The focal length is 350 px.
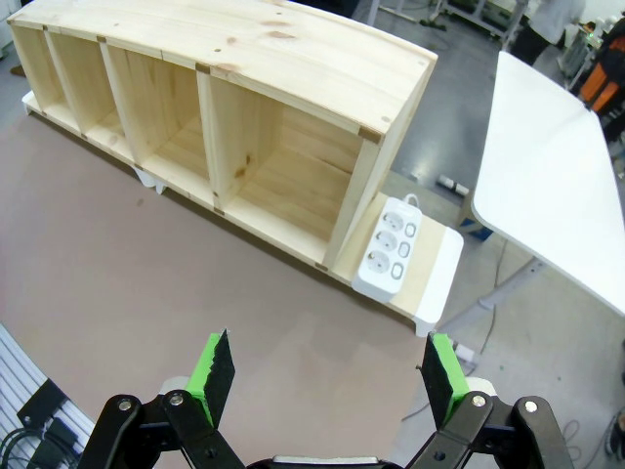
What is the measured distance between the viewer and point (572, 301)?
178.2cm

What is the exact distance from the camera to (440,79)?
2.762 m

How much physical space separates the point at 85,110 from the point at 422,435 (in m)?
1.618

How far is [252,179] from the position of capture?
0.596 meters

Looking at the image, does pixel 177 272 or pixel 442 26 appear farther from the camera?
pixel 442 26

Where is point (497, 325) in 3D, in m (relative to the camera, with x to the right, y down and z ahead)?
(0.968, 0.437, 1.640)

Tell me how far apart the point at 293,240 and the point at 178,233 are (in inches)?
8.55

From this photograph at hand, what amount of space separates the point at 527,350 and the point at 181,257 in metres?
1.791

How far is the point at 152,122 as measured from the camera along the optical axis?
21.89 inches

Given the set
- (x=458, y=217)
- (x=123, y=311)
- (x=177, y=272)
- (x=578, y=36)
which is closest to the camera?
(x=123, y=311)

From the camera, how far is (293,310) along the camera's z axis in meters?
0.565

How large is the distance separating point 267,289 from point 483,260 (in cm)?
167.1

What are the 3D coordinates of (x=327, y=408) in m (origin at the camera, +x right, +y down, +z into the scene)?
(0.023, 0.250, 0.491)

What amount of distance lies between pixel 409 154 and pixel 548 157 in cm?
127.0

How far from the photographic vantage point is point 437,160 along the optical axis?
218.9 cm

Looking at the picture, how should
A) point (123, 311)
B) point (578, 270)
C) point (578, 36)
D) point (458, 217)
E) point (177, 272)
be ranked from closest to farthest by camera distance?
point (123, 311) < point (177, 272) < point (578, 270) < point (458, 217) < point (578, 36)

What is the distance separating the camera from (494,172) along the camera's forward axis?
850mm

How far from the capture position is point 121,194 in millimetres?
625

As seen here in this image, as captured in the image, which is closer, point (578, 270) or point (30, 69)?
point (30, 69)

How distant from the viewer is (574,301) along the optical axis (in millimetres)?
1785

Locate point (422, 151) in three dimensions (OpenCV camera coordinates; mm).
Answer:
(728, -599, 2215)

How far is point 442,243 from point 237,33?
0.480 metres
